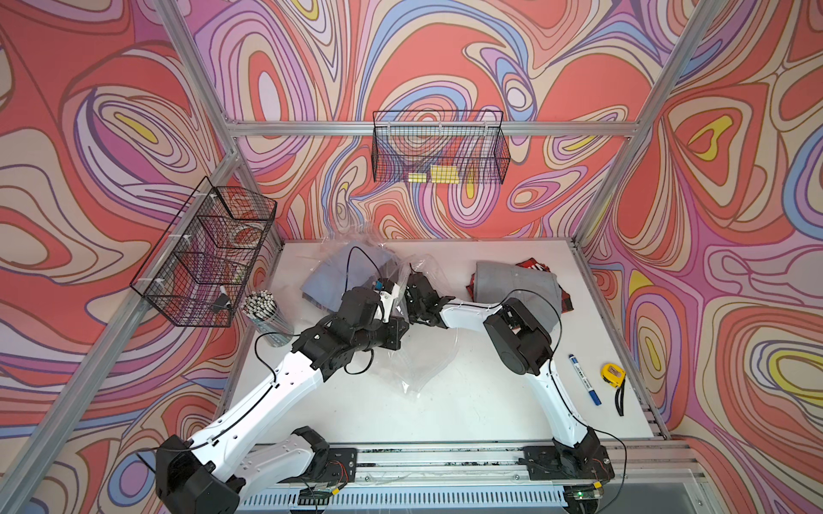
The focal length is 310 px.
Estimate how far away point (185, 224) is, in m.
0.738
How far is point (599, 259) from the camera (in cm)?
114.1
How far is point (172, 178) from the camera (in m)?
0.721
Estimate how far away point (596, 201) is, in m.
1.112
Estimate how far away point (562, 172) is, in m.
1.057
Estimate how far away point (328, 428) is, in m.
0.843
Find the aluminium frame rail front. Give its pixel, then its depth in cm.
(650, 463), 76.9 cm
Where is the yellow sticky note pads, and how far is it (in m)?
(439, 175), 0.847 m
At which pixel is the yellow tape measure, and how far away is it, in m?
(611, 373), 0.869 m
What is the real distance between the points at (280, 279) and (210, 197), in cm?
40.0
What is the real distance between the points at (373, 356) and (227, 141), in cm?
76.7
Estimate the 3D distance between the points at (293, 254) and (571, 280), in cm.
104.7
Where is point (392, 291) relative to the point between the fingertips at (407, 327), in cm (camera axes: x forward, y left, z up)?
-6.6, 3.1, 9.0
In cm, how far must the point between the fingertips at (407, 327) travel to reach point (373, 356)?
12.2
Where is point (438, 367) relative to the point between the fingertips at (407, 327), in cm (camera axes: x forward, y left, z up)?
7.6, -8.0, -12.0
